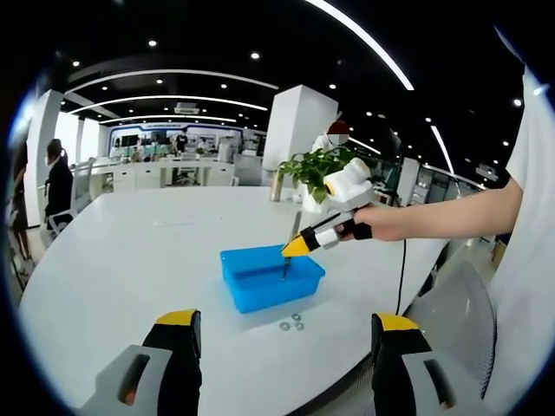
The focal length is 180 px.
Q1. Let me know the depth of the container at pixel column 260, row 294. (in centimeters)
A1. 26.1

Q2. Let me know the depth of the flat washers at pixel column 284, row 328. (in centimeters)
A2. 25.3

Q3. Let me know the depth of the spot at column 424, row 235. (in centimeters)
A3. 23.0

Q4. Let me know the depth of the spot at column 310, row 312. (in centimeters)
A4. 29.3

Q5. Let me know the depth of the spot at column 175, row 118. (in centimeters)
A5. 384.0

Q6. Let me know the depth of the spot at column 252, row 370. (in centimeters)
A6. 17.4

